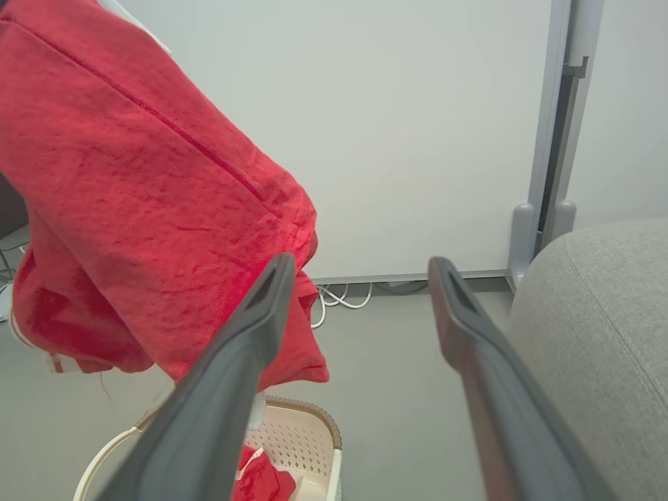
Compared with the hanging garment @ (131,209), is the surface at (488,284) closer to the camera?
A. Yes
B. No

B

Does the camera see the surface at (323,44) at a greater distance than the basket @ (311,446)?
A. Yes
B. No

A

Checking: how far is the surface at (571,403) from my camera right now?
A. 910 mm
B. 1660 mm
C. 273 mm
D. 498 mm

C

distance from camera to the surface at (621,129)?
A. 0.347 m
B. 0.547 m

B

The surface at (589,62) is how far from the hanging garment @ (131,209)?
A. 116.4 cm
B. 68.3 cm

B

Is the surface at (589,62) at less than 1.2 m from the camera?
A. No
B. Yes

B

